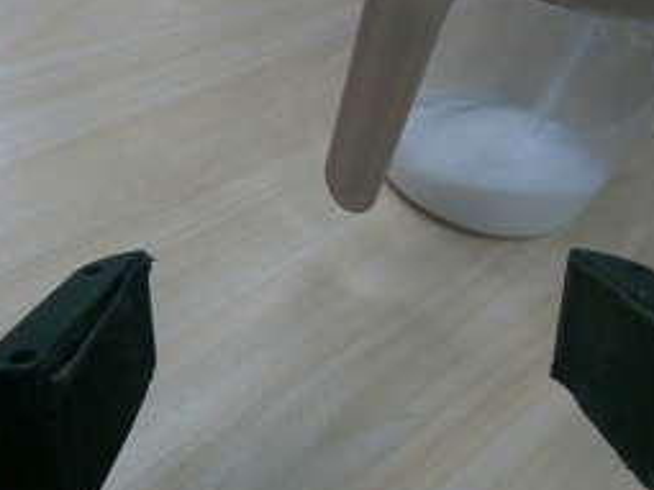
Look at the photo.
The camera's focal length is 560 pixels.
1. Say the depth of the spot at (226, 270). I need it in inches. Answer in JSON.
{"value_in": 6.2}
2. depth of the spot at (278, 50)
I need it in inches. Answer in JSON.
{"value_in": 8.9}
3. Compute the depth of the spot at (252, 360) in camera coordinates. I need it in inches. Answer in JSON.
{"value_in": 5.6}
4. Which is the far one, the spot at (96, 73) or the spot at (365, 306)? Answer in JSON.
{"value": "spot at (96, 73)"}
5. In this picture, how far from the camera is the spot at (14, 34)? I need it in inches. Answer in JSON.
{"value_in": 8.2}
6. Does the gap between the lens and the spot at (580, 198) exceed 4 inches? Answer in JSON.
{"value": true}
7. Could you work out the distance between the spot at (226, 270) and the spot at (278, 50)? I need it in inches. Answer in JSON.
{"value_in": 4.4}
